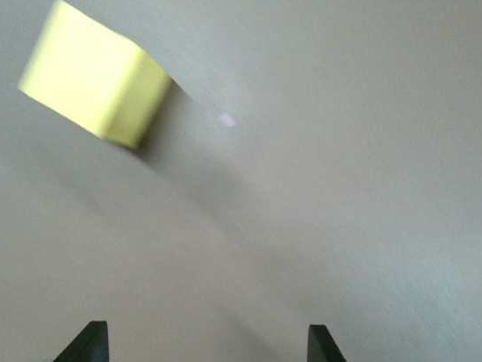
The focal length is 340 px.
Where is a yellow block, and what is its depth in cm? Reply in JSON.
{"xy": [85, 70], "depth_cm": 21.5}
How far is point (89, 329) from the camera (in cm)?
13.8
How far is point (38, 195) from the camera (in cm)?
29.3
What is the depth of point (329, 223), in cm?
26.4
